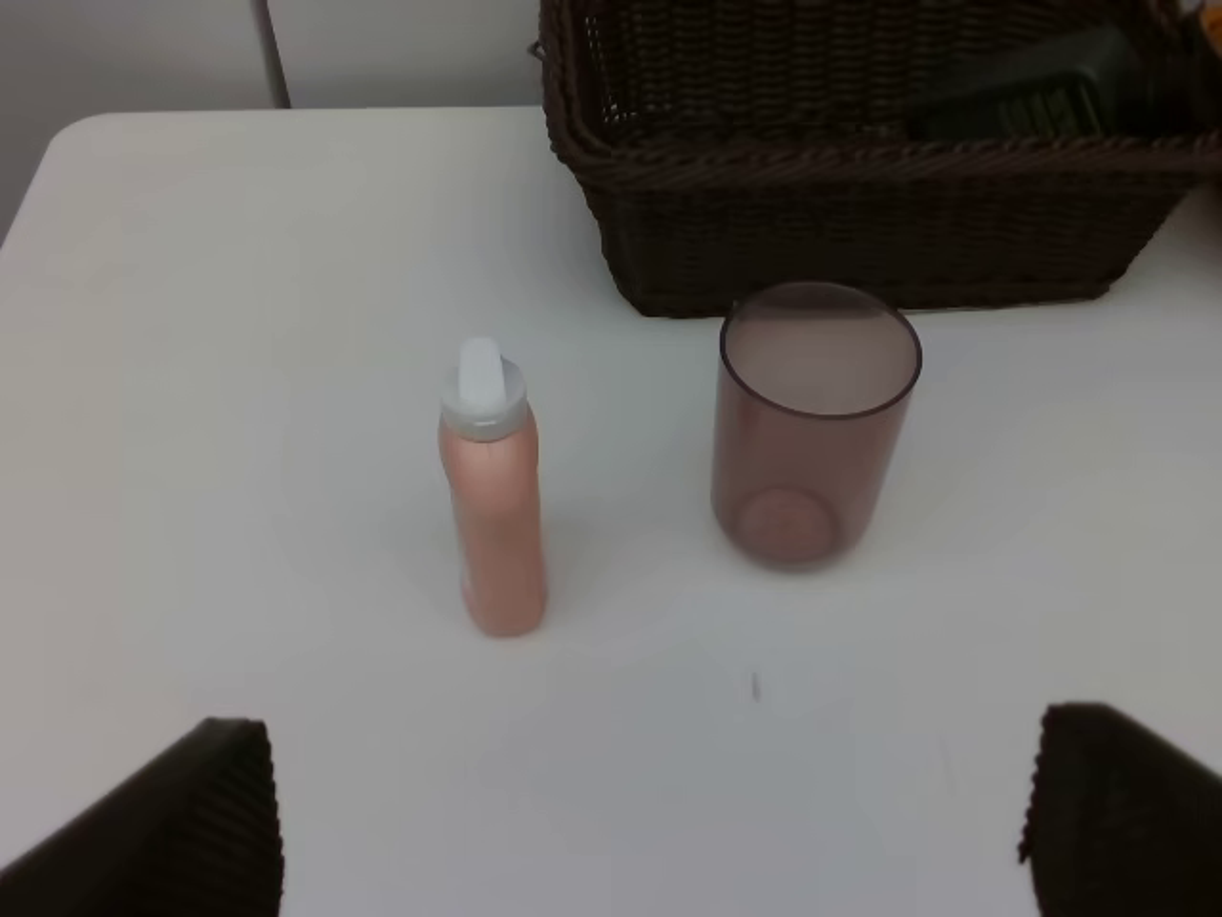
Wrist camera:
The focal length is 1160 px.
Query: I'm curious how long the mauve cup is. Give it in centimeters. Roughly is fine. Return JSON.
Result: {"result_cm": 11}
